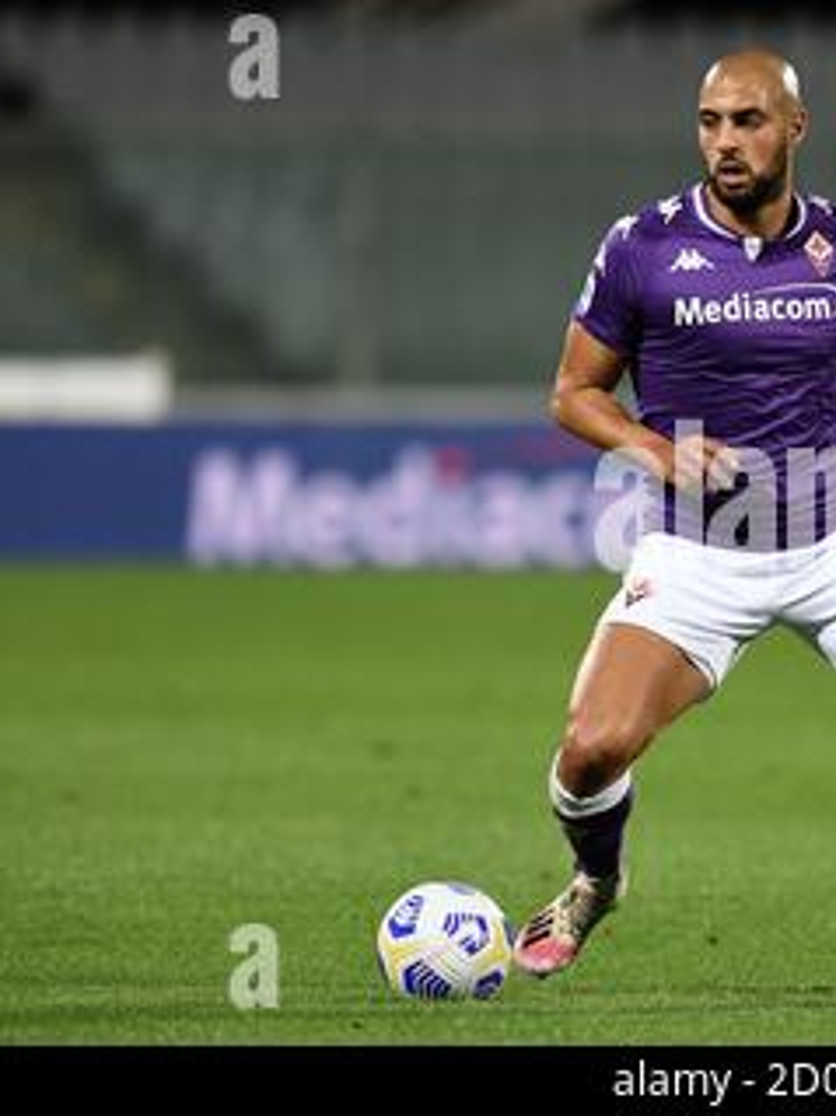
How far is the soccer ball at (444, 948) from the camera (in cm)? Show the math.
Endpoints: (376, 940), (512, 940)
Physical span ≈ 34.2 cm
Span in the image = 512 - 376 = 136 px
Focal length ≈ 6770 px
Depth = focal length · physical span / span in the image = 6770 · 34.2 / 136 = 1702.5 cm
